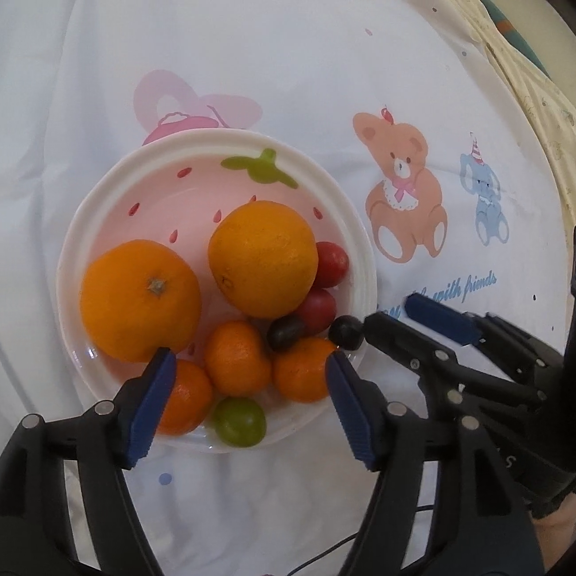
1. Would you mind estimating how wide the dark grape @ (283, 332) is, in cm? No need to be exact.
It's about 2 centimetres across.
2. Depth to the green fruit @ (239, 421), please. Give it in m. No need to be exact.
That's 0.14 metres.
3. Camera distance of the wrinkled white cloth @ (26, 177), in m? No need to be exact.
I'd say 0.12 metres.
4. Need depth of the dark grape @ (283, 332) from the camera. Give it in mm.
145 millimetres from the camera.
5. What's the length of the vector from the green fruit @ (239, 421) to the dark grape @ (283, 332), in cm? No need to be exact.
About 6 centimetres, straight-line.
